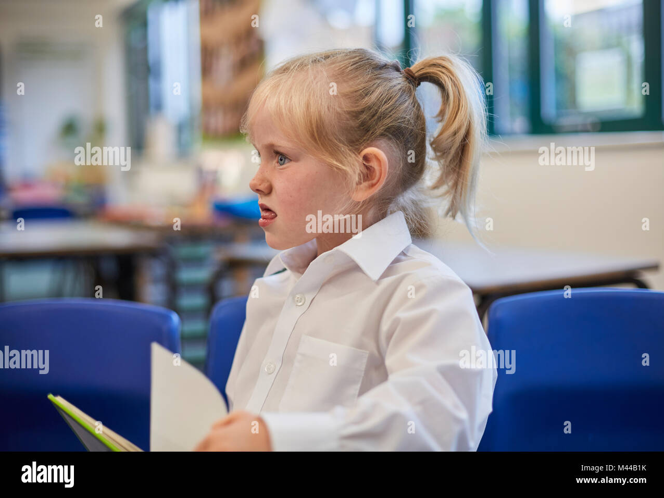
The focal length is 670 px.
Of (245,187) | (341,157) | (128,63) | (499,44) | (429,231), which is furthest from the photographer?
(128,63)

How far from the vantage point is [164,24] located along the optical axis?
22.1ft

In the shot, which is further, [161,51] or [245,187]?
[161,51]

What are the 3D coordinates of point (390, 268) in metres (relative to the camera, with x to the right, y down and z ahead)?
(0.07, 0.02, 0.85)

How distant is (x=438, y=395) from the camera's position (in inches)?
25.4

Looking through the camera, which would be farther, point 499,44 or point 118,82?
point 118,82

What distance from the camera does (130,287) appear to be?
11.1ft

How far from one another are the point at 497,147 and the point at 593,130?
1.28 feet

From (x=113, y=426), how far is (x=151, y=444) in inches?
20.7

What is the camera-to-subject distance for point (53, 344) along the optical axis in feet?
3.83

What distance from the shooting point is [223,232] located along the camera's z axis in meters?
3.02

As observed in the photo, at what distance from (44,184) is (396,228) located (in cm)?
729

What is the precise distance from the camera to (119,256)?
338 cm

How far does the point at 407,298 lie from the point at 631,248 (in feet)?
5.55

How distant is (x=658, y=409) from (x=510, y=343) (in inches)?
9.6

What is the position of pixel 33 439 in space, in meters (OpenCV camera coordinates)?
(-0.50, 0.32, 1.13)

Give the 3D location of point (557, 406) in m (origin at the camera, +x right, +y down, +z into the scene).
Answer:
(0.37, 0.26, 1.09)

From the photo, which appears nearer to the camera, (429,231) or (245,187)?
(429,231)

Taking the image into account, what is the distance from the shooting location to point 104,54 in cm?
852

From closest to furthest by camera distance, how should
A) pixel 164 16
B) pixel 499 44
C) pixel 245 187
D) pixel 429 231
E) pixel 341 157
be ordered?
pixel 341 157
pixel 429 231
pixel 499 44
pixel 245 187
pixel 164 16

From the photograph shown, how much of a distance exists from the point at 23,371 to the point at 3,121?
8.94 metres

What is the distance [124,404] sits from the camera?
1.15 metres

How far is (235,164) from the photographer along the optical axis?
4.57 meters
